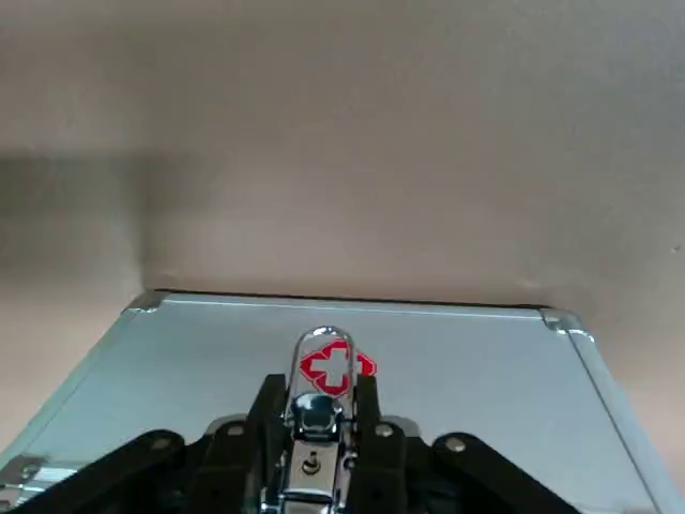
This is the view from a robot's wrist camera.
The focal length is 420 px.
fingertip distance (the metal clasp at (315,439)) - 0.017 m
